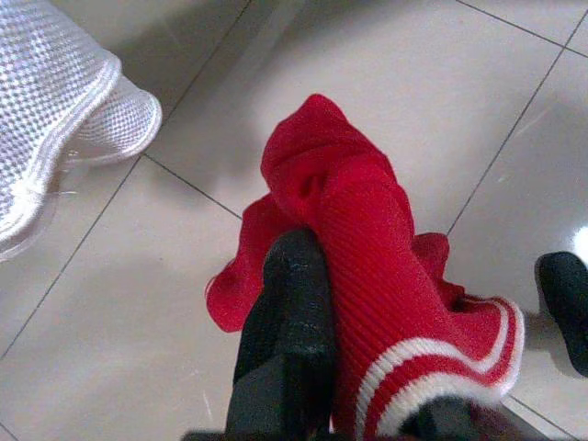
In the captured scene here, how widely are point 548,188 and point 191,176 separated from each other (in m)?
0.65

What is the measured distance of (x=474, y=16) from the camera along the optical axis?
2.262 ft

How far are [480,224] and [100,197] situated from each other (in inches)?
28.72

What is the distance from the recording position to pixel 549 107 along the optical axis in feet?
2.10

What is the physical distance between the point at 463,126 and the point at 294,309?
69.1 centimetres

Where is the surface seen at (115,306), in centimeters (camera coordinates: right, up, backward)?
(-35.3, -16.8, -73.0)

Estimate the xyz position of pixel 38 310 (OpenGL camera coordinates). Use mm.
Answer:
(-526, -183, -762)

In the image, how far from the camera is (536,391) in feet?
1.90

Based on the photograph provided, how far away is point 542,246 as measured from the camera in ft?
2.00

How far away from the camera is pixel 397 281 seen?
0.205 ft

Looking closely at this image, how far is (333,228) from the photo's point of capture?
74 mm

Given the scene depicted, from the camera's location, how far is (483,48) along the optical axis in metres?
0.68

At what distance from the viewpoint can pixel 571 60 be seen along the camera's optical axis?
25.53 inches

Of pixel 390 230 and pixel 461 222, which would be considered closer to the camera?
pixel 390 230

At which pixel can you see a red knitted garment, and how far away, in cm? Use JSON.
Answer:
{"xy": [367, 248], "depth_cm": 6.8}

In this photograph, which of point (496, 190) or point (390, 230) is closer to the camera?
point (390, 230)

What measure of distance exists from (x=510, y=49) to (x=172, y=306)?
2.552 ft

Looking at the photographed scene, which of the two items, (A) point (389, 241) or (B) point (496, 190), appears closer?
(A) point (389, 241)
